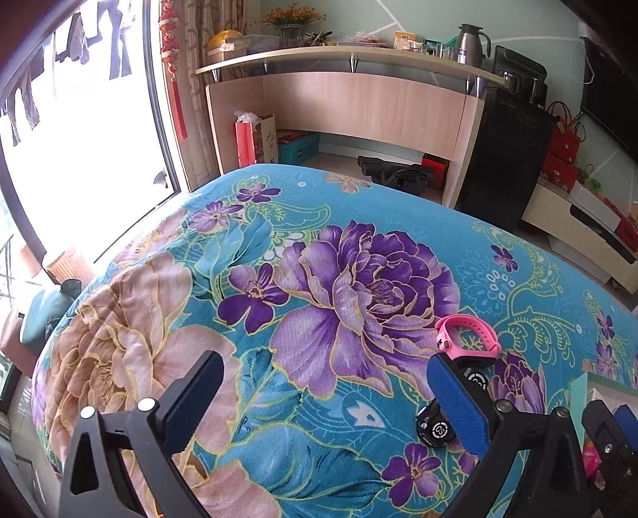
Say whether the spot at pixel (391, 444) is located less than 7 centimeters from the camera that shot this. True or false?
False.
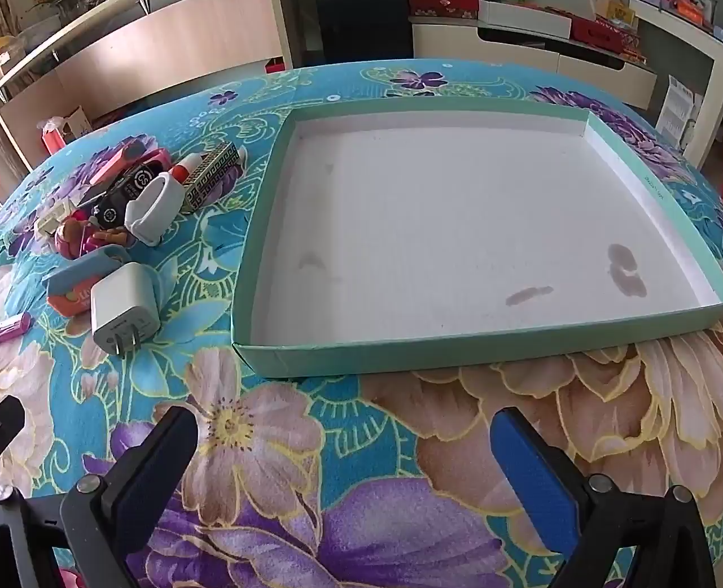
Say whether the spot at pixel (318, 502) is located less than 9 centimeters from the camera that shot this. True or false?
False.
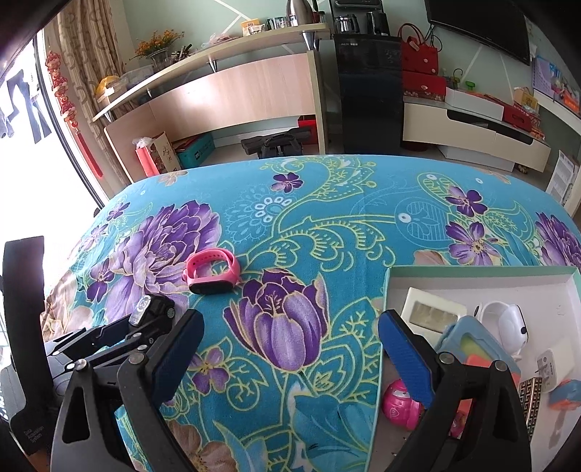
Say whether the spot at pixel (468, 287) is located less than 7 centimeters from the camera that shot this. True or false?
False.
